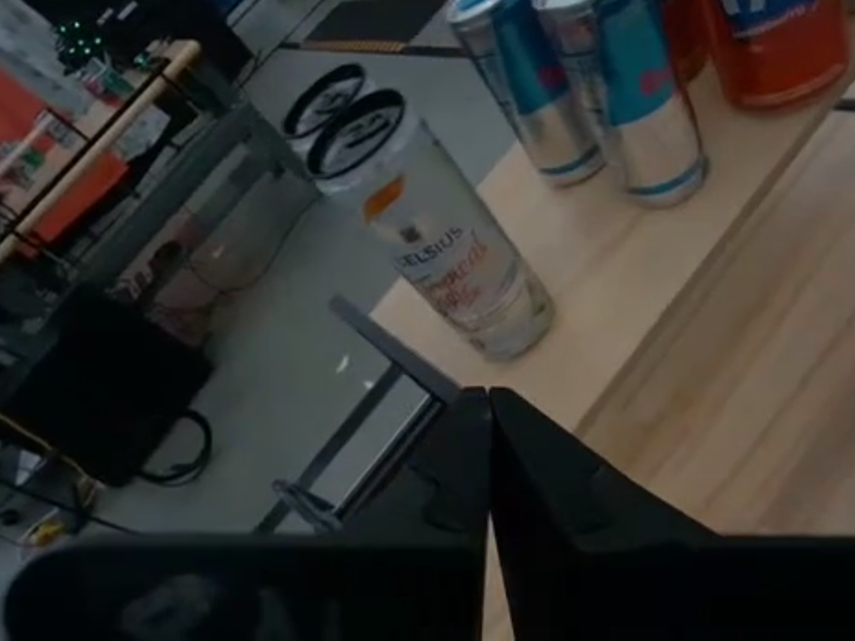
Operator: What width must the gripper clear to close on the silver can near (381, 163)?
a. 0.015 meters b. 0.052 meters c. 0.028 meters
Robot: b.
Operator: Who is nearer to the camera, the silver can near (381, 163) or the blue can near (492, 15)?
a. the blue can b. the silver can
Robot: b.
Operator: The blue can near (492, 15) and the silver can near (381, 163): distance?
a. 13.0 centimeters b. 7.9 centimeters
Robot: a.
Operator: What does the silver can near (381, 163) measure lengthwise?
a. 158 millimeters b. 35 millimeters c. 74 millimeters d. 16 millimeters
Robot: a.
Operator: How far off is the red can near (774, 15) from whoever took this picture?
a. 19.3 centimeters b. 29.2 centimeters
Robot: b.
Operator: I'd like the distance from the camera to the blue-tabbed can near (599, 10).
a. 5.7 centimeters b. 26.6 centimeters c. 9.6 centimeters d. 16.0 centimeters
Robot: b.
